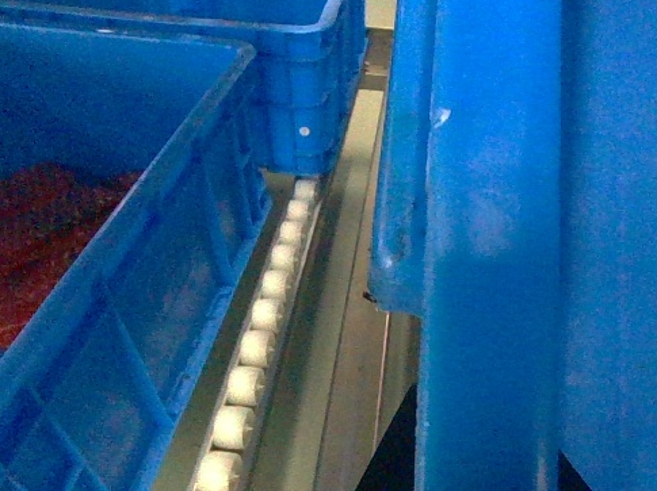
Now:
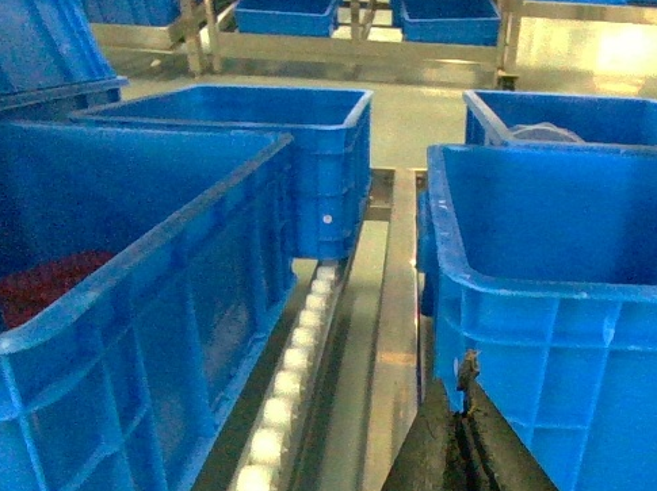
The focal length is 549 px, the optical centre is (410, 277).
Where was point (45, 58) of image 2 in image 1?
out of view
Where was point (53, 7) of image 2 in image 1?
out of view
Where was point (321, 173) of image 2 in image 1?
[293, 83]
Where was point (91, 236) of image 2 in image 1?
[43, 144]
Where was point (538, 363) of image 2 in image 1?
hidden
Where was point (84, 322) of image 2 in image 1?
out of view
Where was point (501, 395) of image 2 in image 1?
hidden
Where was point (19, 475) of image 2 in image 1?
out of view
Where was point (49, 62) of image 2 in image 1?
out of view
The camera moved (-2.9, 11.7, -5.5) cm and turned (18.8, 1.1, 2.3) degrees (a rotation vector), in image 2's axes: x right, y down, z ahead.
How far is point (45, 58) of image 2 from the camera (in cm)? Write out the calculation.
Same point in image 1: out of view, so can't triangulate
Depth by eye ~ 80.6 cm
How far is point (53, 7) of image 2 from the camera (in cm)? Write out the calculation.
Same point in image 1: out of view, so can't triangulate
Depth by eye ~ 82.9 cm
